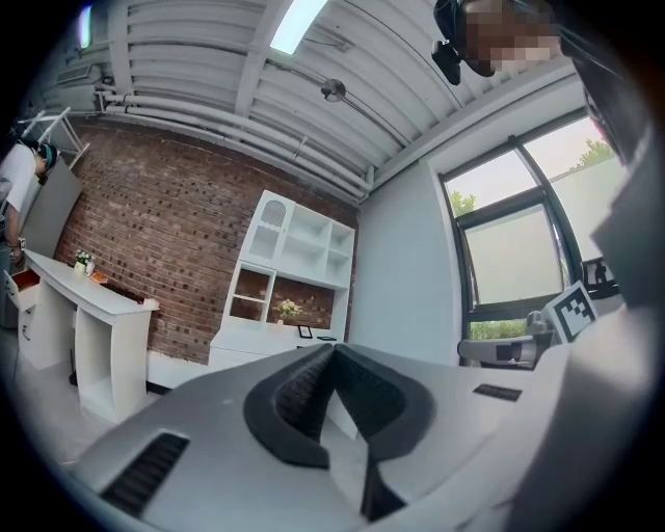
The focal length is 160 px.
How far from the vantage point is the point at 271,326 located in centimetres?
123.9

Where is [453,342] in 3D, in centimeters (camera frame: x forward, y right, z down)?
(85.2, 84.0, 54.0)

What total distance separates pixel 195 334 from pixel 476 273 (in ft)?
7.932

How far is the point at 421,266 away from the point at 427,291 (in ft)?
0.733

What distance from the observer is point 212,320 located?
1068mm

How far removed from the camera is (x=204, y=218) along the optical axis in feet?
3.820

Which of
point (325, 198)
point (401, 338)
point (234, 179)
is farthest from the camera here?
point (325, 198)

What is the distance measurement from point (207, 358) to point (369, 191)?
2492 millimetres

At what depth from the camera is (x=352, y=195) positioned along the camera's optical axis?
1.995 m

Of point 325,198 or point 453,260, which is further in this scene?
point 325,198

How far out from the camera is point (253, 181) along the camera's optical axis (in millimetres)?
1478

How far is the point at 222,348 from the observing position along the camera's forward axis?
0.594m

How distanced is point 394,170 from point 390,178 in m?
0.171

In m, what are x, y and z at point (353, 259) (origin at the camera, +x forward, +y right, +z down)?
(2.011, 0.289, -0.063)

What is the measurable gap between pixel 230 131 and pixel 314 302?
200.4 centimetres

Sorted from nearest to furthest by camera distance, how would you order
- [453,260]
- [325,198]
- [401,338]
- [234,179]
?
[453,260] → [401,338] → [234,179] → [325,198]

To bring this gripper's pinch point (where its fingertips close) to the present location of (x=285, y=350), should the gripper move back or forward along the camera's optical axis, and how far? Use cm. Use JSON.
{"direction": "forward", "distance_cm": 68.1}

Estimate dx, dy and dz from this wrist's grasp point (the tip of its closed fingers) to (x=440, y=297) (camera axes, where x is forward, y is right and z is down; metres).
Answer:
(0.910, 0.801, 0.198)

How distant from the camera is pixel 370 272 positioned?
68.63 inches

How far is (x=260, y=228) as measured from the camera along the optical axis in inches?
45.11

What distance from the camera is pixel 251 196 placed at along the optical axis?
1443 mm

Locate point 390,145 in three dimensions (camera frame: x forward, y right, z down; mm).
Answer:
(1583, 716, -1444)

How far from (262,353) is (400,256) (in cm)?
137.9

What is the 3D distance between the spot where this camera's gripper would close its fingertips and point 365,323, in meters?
1.621

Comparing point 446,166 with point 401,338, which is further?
point 446,166

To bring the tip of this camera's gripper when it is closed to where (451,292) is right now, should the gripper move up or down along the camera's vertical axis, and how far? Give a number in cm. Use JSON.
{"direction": "down", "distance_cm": 15.1}
